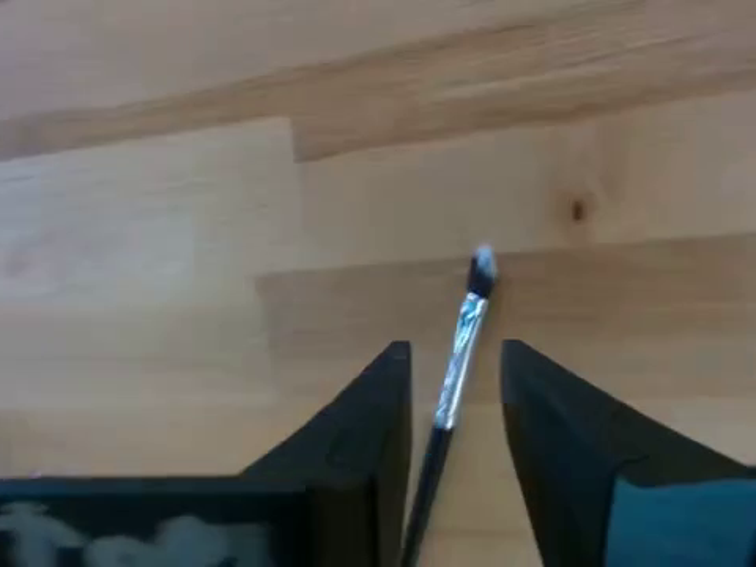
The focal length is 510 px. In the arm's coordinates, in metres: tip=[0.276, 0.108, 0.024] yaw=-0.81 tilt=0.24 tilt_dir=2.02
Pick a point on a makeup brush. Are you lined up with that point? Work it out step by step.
Makeup brush: pixel (459, 339)
Going straight down, the gripper lands at: (483, 308)
Offset right in the image ≈ -0.007 m
Offset up in the image ≈ -0.010 m
Image right, in the arm's axes = (cos(yaw), sin(yaw)) = (cos(-0.81), sin(-0.81)) = (0.689, -0.724)
Image up, in the arm's axes = (-sin(yaw), cos(yaw)) = (0.724, 0.689)
Move = offset right · image right + offset up · image up = -0.007 · (0.689, -0.724) + (-0.010) · (0.724, 0.689) = (-0.012, -0.002) m
Target = tip + move = (0.276, 0.108) + (-0.012, -0.002) = (0.264, 0.106) m
Distance to move = √((-0.012)² + (-0.002)²) = 0.012 m
Lined up (within 0.02 m)? 0.012 < 0.02, so yes
